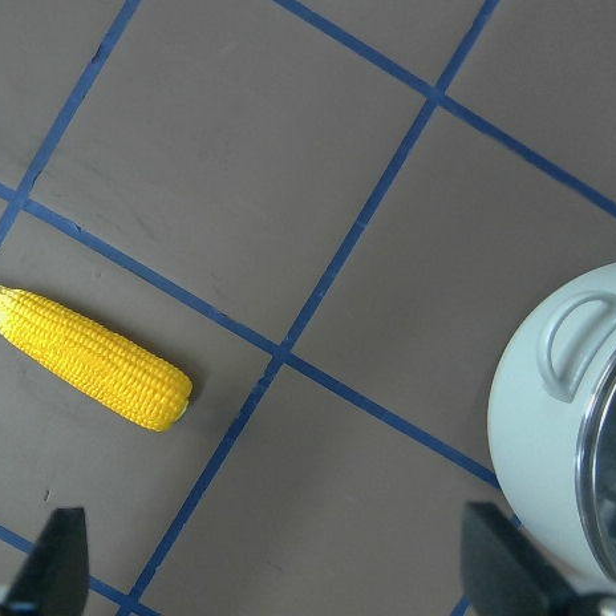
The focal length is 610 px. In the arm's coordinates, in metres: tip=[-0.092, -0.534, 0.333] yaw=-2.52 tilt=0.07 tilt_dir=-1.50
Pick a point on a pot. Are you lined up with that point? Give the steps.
Pot: at (567, 384)
Where the gripper would land: (222, 351)
Gap right in the image: about 0.210 m
Gap up in the image: about -0.008 m
Image right, in the arm's axes = (cos(yaw), sin(yaw)) = (cos(-2.52), sin(-2.52)) = (-0.813, -0.582)
Image up, in the arm's axes = (-sin(yaw), cos(yaw)) = (0.582, -0.813)
Move = gap right * image right + gap up * image up = 0.210 * (-0.813, -0.582) + (-0.008) * (0.582, -0.813) = (-0.175, -0.116) m
Goal = tip + move = (-0.092, -0.534) + (-0.175, -0.116) = (-0.267, -0.650) m
Distance to move = sqrt((-0.175)^2 + (-0.116)^2) = 0.210 m
Lined up (within 0.02 m)? 0.210 >= 0.02, so no
